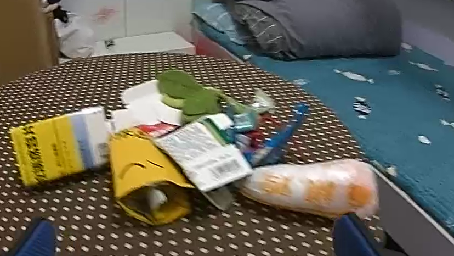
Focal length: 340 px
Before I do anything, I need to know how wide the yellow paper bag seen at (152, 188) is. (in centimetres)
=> 6 cm
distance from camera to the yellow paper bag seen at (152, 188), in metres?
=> 0.26 m
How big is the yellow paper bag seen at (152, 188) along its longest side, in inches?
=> 4 in
